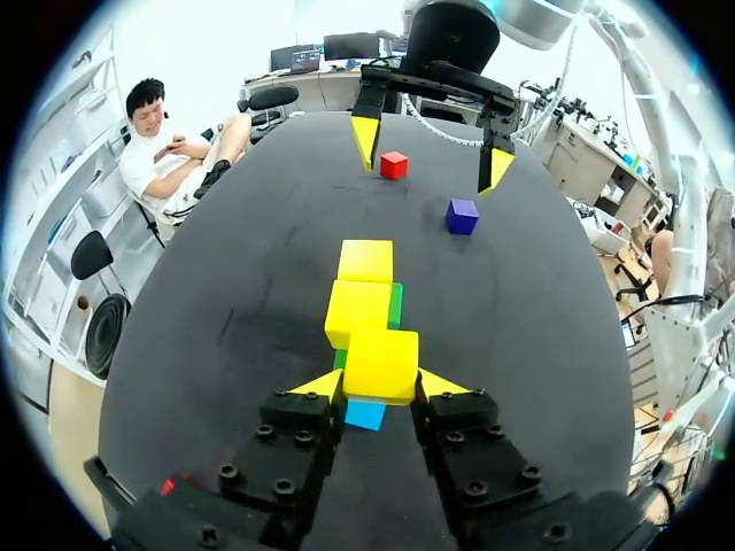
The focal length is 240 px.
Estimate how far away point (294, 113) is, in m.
0.573
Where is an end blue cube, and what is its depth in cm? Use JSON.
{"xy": [463, 215], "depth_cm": 25.8}
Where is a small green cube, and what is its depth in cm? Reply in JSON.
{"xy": [399, 299], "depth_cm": 16.0}
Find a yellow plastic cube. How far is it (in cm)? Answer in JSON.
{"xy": [365, 261], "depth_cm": 13.9}
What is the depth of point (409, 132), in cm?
46.6
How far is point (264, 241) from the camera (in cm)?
26.4
